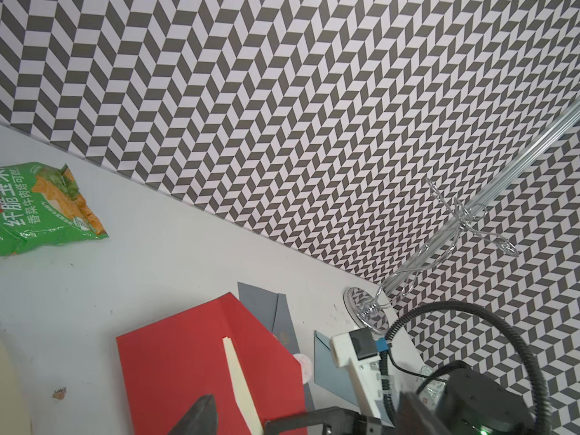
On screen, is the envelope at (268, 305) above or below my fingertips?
above
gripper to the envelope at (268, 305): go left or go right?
left
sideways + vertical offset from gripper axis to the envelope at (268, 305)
1.9 inches to the left and 10.0 inches down
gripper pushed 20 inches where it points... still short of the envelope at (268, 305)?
no
